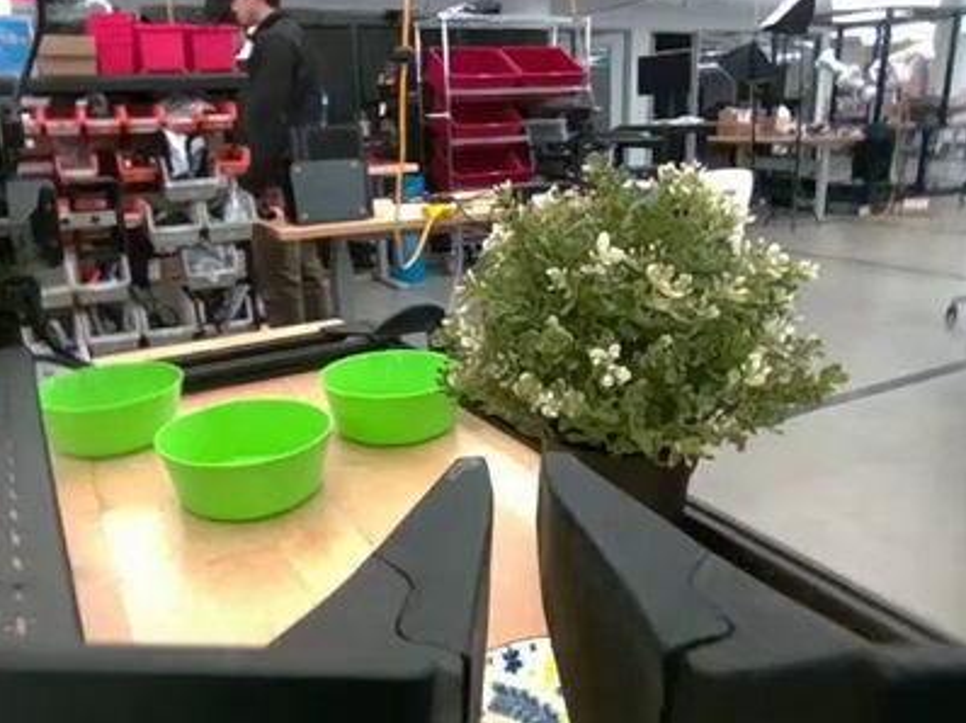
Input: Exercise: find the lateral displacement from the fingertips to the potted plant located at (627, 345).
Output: Right: 8.0 centimeters.
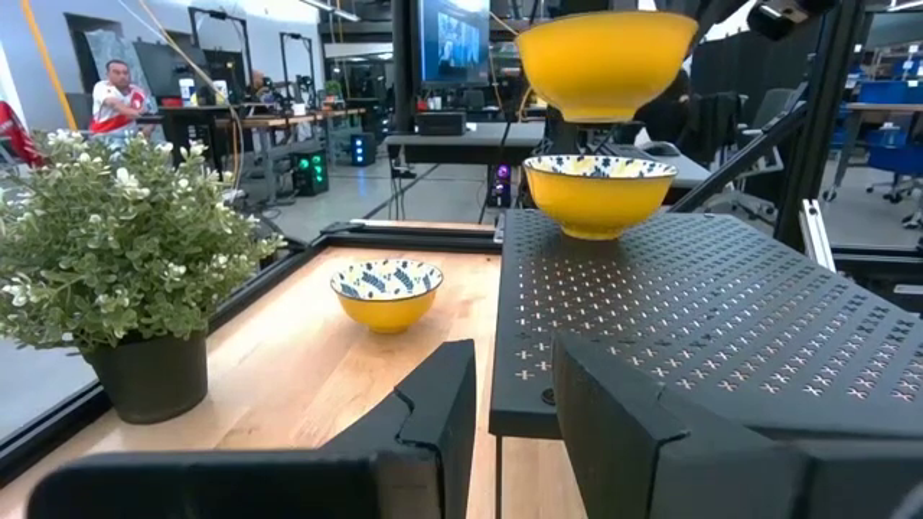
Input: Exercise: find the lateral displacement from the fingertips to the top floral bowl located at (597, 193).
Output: Right: 9.0 centimeters.
